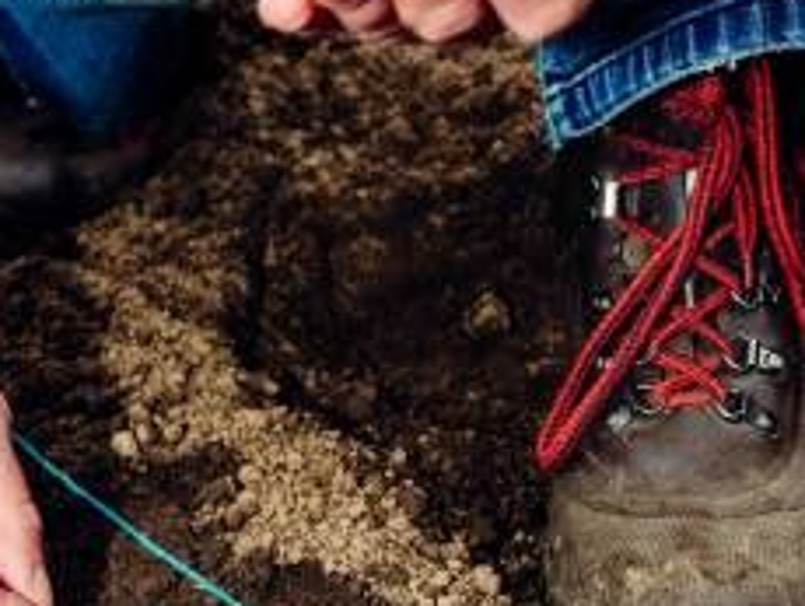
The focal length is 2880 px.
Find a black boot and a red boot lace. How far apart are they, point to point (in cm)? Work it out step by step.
Black boot: at (33, 148), depth ≈ 112.2 cm
Red boot lace: at (701, 257), depth ≈ 91.4 cm
Offset across the image ≈ 23.3 cm
Depth offset = 112.2 - 91.4 = 20.8 cm
Total distance = √(offset across the image² + depth offset²) = √(23.3² + 20.8²) = 31.2 cm
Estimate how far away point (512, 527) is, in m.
0.981
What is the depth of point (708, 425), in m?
0.912
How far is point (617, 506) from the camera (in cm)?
91.8
